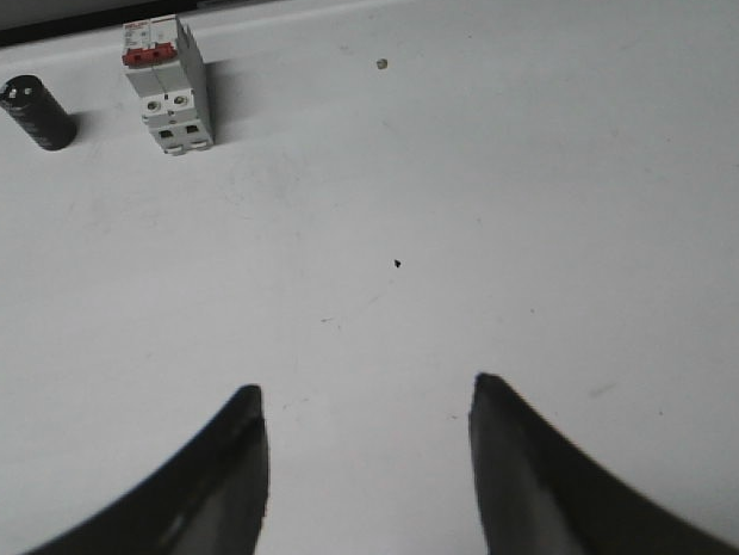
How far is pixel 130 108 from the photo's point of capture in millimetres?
442

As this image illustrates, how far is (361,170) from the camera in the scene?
1.333 feet

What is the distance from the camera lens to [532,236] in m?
0.376

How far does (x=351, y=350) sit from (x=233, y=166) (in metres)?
0.162

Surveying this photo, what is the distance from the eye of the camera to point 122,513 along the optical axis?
0.071m

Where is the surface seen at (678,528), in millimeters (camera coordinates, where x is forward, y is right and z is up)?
(67, 34, -28)

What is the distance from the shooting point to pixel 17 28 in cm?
46.4

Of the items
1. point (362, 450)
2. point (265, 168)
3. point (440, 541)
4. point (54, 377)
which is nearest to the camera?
point (440, 541)

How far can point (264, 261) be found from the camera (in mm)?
380

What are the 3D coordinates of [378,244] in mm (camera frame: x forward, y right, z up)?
(380, 6, 22)

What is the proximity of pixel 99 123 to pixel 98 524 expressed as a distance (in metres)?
0.432

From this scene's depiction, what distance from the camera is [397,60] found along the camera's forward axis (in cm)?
44.7

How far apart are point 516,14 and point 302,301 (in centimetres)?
28.6

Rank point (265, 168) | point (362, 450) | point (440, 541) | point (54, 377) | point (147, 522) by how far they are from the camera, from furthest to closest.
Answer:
1. point (265, 168)
2. point (54, 377)
3. point (362, 450)
4. point (440, 541)
5. point (147, 522)

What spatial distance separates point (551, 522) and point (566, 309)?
0.985ft

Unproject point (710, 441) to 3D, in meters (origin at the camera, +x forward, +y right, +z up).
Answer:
(0.315, 0.179, -0.086)

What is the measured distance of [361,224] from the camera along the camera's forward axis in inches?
15.24

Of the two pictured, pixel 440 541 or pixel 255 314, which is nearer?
pixel 440 541

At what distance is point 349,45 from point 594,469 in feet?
1.417

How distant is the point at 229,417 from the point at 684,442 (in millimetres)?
298

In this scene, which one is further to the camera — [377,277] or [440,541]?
[377,277]

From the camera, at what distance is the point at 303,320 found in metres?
0.361
